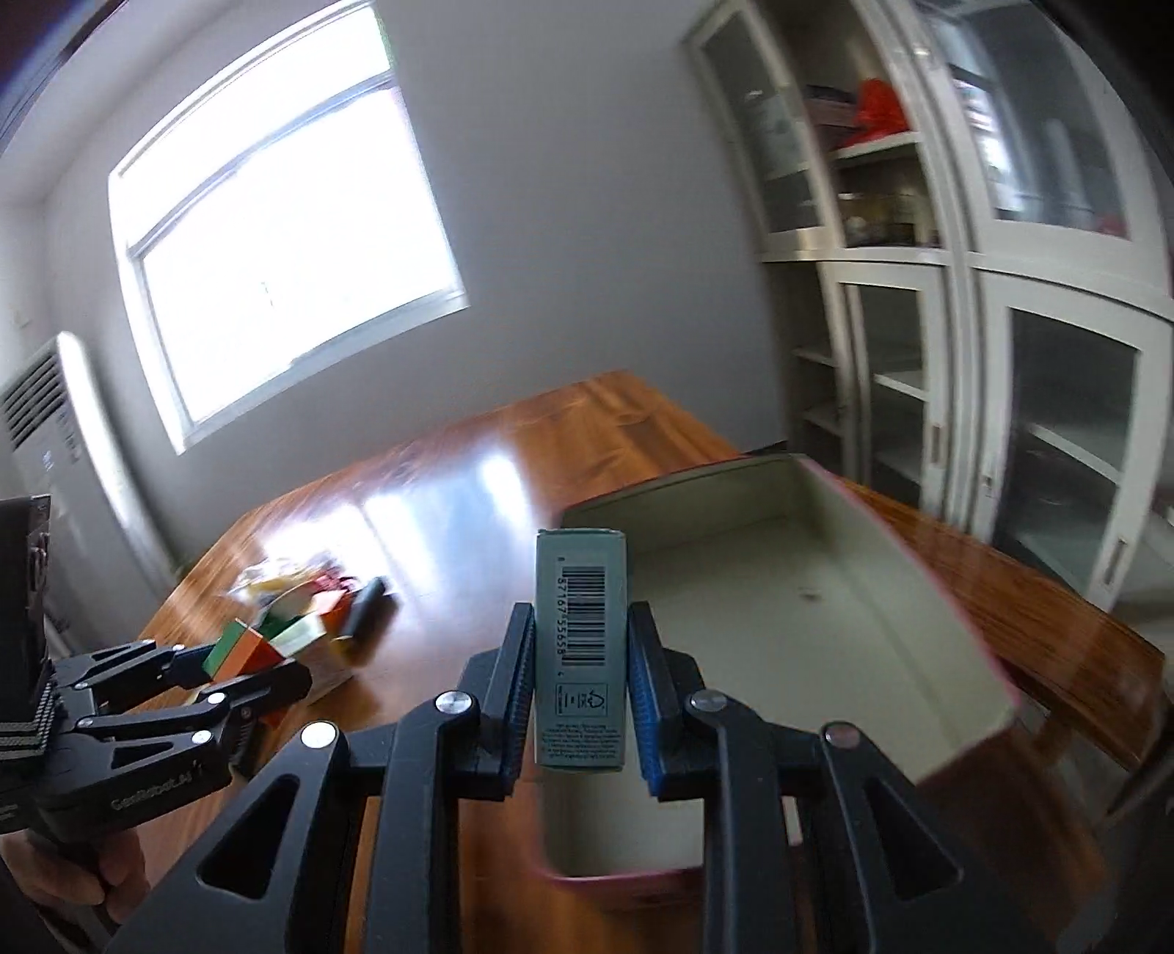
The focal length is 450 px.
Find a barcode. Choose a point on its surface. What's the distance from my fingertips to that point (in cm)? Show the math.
Where the fingertips would meet: at (582, 626), depth ≈ 12.9 cm
Barcode: at (582, 646), depth ≈ 10.4 cm
Ahead = object depth - fingertip depth = 10.4 - 12.9 = -2.5 cm
Right of the fingertips ≈ 0.0 cm
Down from the fingertips ≈ -0.2 cm
Total distance = √(ahead² + right² + down²) = √((-2.5)² + 0.0² + (-0.2)²) = 2.5 cm
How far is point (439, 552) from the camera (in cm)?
43.2
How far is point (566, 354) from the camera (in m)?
1.37
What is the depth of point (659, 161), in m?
1.11
